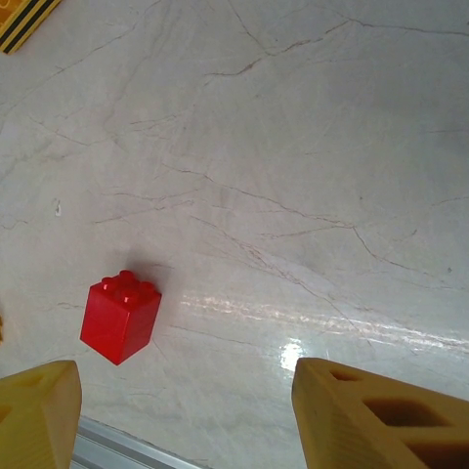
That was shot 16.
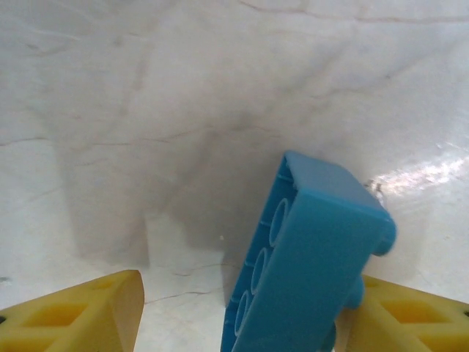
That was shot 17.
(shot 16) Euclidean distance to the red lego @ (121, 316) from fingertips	5 inches
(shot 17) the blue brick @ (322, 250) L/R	Right
